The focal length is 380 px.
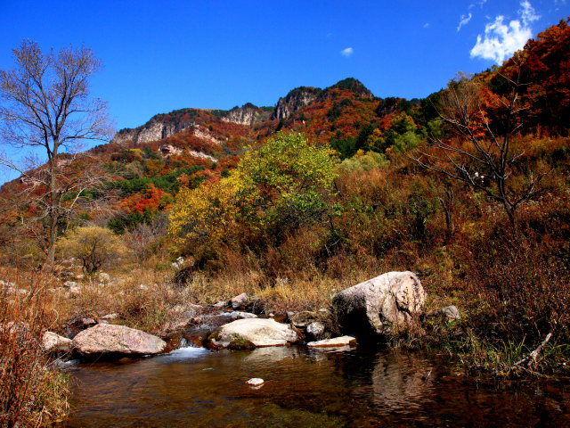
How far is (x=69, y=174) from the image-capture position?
16.3 meters

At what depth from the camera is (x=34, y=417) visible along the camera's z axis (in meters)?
3.04

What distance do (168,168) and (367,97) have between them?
136 feet

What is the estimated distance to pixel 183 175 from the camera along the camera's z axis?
5881cm

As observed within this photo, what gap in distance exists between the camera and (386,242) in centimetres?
951

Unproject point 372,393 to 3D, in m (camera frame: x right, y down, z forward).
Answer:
(0.87, 1.78, 3.71)

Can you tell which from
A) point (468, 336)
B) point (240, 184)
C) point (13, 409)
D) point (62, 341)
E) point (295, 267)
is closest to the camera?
point (13, 409)

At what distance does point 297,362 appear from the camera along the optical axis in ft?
16.7

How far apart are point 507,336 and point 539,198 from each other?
18.0 ft

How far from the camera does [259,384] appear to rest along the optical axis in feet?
13.9

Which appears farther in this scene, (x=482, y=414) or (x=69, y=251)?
(x=69, y=251)

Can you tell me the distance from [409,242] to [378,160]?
1166 cm

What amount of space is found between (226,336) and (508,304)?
4437mm

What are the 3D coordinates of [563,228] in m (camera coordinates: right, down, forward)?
(5.28, 0.28, 7.04)

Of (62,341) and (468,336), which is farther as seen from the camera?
(62,341)

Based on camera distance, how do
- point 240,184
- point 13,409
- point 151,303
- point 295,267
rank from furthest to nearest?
point 240,184 → point 295,267 → point 151,303 → point 13,409

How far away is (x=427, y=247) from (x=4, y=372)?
802cm

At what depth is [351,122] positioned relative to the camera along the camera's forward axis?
60886mm

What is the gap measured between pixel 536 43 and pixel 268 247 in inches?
843

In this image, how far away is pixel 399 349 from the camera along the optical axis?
5.25 m

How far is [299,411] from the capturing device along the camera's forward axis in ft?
11.2

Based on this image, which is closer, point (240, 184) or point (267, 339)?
point (267, 339)

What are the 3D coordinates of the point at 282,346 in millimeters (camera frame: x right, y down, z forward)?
(-35, 2209, 6279)
